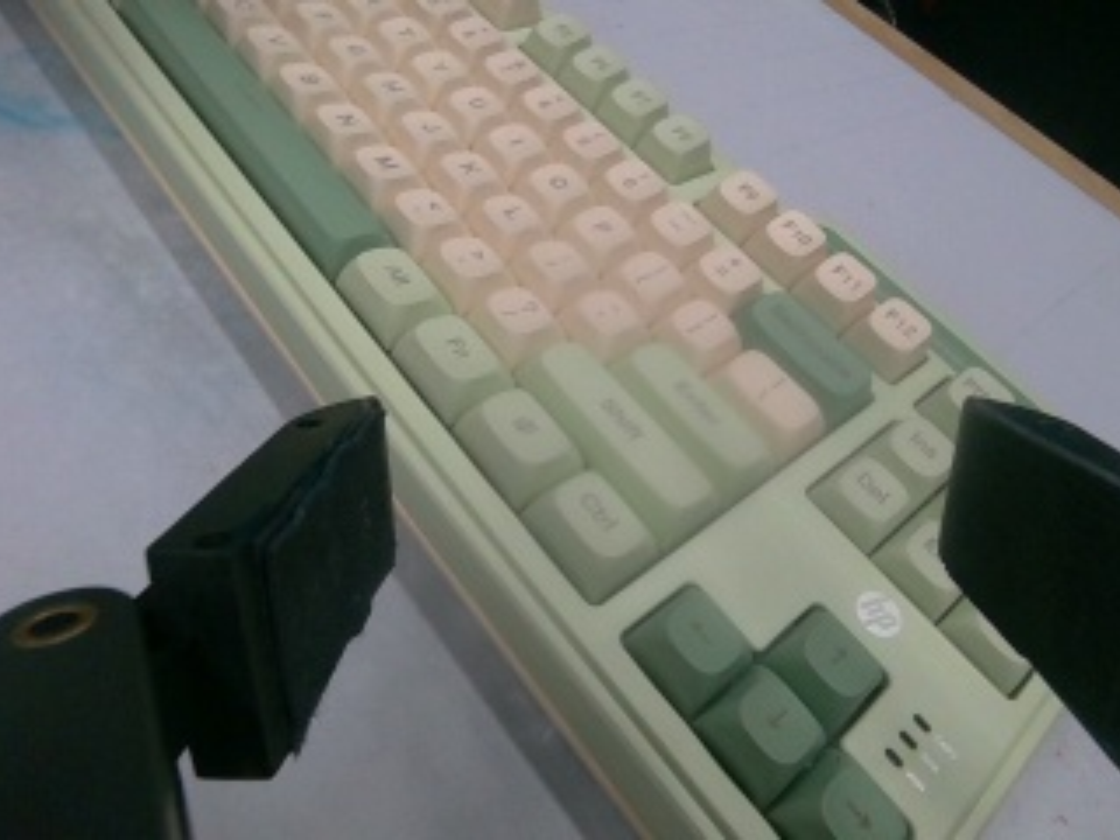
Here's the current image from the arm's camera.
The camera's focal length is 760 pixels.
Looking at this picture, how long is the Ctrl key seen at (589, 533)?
22 mm
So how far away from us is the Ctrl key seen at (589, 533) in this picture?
142 mm
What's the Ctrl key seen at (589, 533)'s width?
16 mm
